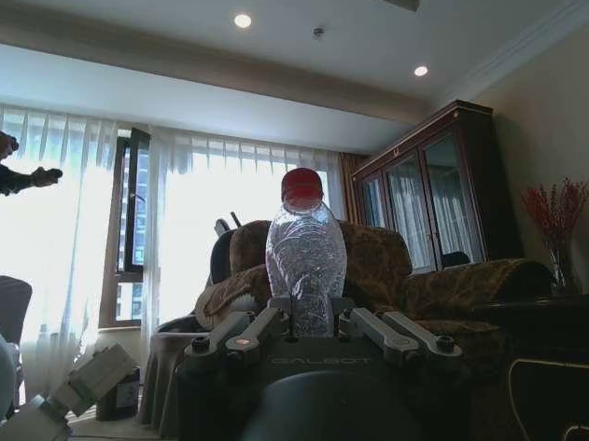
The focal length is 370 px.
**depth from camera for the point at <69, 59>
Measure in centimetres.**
That's 246.3 centimetres.

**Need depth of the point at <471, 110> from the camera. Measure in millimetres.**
Maybe 2885 millimetres.

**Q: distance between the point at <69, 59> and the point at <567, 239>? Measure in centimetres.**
The distance is about 352.1 centimetres.

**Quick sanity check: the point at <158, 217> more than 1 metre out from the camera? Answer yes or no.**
Yes.

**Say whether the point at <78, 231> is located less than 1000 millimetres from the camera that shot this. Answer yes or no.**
No.

